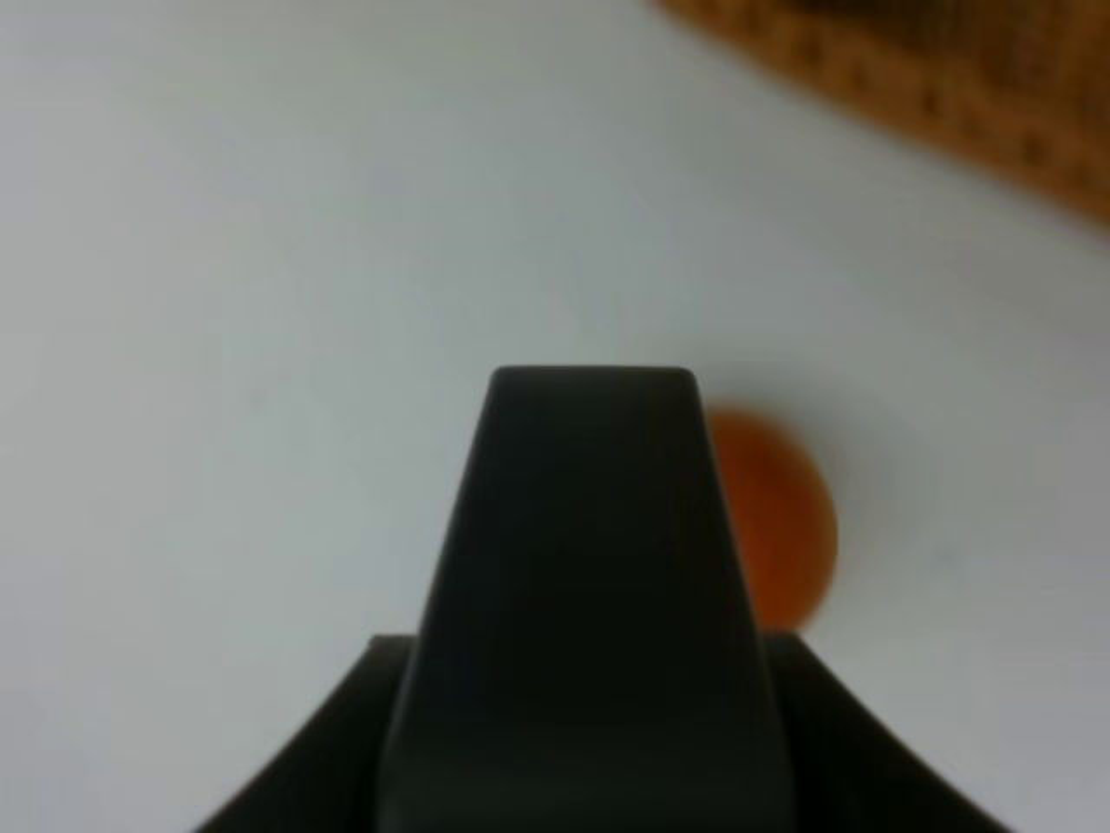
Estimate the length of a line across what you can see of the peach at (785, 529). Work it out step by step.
Real size ≈ 5.9 cm
Edges: (757, 414), (808, 618)
Size in the image = sqrt((808 - 757)^2 + (618 - 414)^2) = 210 px
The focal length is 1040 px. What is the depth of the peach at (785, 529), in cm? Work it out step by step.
Distance = focal length * real size / size in the image = 1040 * 5.9 / 210 = 29.2 cm
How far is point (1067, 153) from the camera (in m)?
0.27
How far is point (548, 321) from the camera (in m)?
0.33
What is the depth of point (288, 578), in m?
0.34
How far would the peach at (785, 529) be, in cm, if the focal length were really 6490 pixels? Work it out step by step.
Distance = focal length * real size / size in the image = 6490 * 5.9 / 210 = 182.3 cm
